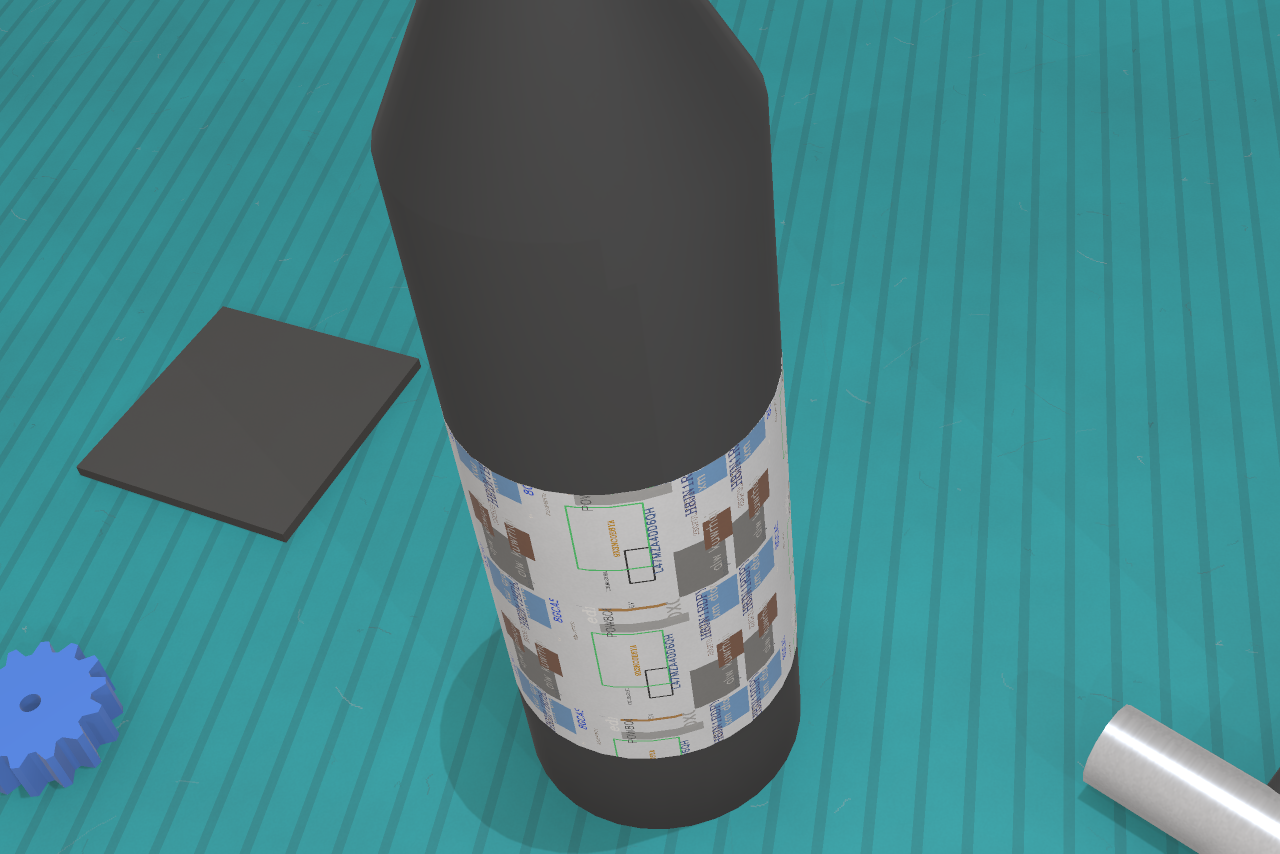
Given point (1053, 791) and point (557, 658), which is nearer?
point (557, 658)

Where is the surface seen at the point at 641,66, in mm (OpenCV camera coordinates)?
(0, -71, 314)

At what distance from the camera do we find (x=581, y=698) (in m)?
0.442

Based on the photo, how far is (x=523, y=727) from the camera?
1.697 feet

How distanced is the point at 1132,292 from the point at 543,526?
334mm

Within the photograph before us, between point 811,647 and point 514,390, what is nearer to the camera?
point 514,390

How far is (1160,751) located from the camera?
458mm

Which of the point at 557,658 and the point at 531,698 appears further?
the point at 531,698

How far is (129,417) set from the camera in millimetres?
632

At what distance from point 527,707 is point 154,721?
0.141m

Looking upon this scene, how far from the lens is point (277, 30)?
2.733ft

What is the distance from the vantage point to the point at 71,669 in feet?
1.743

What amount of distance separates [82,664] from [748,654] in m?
0.236

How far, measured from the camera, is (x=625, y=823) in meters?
0.488

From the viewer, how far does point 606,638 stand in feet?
1.368

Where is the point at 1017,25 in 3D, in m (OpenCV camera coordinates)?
(0.182, -0.193, 0.766)

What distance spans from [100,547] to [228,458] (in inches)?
2.24

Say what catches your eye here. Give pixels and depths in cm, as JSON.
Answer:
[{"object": "gear", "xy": [53, 716], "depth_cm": 51.8}]
